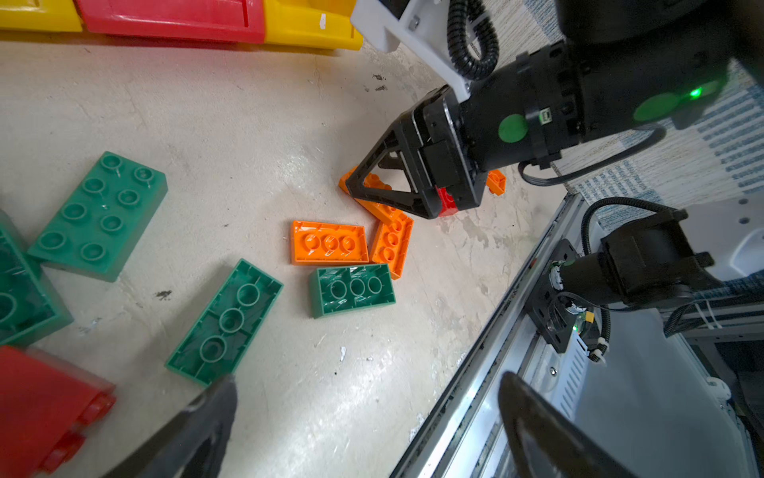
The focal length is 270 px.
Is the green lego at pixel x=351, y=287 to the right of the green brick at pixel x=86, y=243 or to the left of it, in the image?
right
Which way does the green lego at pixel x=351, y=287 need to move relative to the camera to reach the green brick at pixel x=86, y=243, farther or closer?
closer
